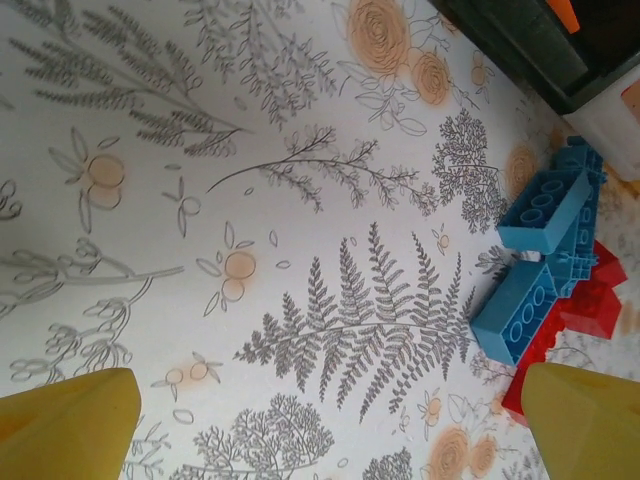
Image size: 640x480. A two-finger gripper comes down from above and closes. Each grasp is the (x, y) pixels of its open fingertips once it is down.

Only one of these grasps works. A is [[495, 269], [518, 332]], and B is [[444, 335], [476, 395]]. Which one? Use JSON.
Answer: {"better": "A", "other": "misses"}

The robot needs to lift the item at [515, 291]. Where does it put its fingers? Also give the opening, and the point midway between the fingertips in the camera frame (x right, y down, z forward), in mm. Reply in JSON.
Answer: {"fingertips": [[491, 278], [515, 334]], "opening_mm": 55, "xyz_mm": [120, 45, 258]}

